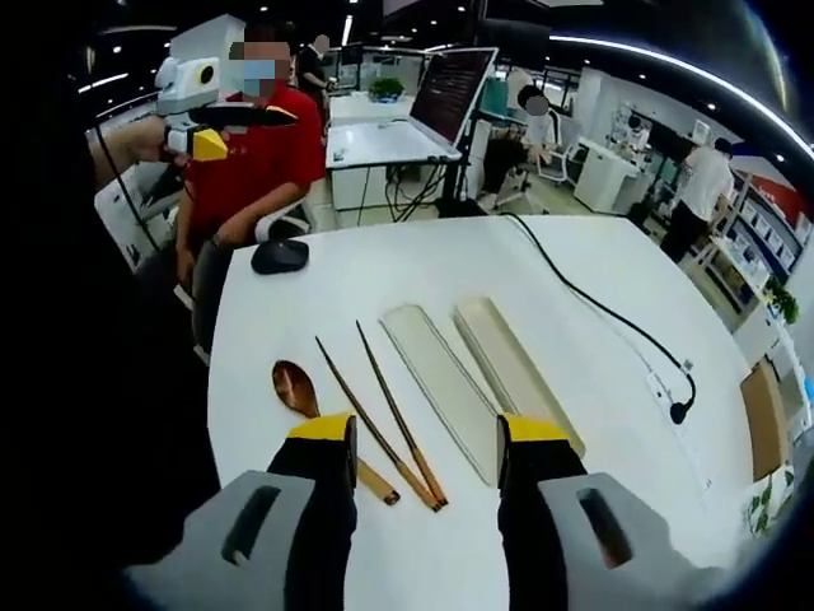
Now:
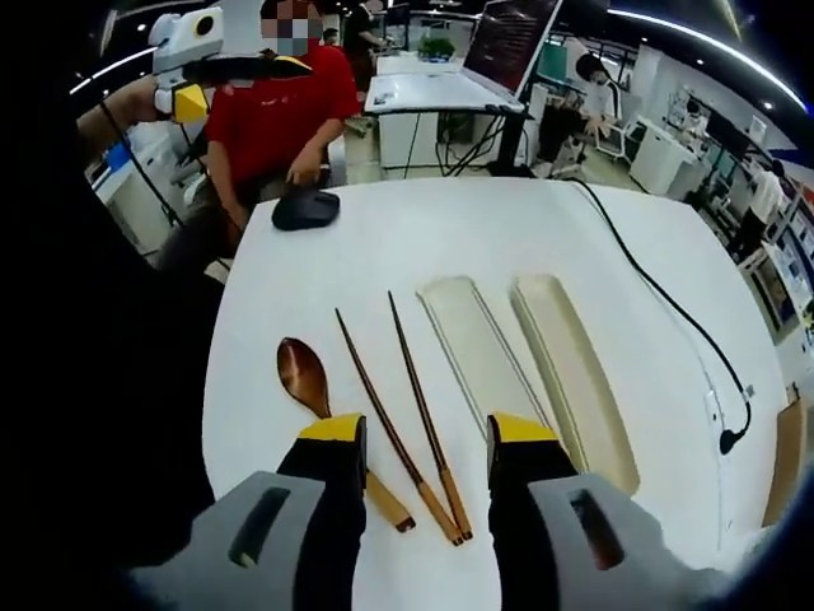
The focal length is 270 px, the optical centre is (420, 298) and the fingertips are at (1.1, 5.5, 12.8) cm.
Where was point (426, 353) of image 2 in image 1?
[390, 364]
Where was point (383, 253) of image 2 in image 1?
[348, 291]
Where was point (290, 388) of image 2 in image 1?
[286, 400]
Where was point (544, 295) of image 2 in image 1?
[480, 313]
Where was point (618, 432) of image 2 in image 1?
[560, 416]
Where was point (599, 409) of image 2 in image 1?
[539, 399]
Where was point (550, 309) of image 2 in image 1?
[486, 324]
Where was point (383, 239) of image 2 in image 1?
[347, 280]
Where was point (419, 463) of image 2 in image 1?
[394, 447]
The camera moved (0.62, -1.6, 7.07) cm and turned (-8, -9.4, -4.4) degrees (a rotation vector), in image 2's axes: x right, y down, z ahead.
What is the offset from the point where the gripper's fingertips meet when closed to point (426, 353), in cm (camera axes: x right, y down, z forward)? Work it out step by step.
In image 1: (390, 364)
Lens distortion: too large to triangulate
Estimated depth ≈ 23.2 cm
Right of the camera = (x - centre x) × depth / focal length = (426 - 420) × 23.2 / 270 = 0.5 cm
Down from the camera = (y - centre y) × depth / focal length = (353 - 298) × 23.2 / 270 = 4.7 cm
Offset = (right, down, depth) - fingertips = (0.5, 4.7, 23.2) - (1.1, 5.5, 12.8) = (-0.6, -0.8, 10.4) cm
Between the fingers? no
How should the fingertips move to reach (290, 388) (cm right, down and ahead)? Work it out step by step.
In image 1: (286, 400)
Lens distortion: too large to triangulate
Estimated depth ≈ 19.5 cm
Right of the camera ≈ -10.7 cm
Down from the camera ≈ 7.5 cm
Offset = (right, down, depth) - fingertips = (-10.7, 7.5, 19.5) - (1.1, 5.5, 12.8) = (-11.8, 2.0, 6.7) cm
Between the fingers? no
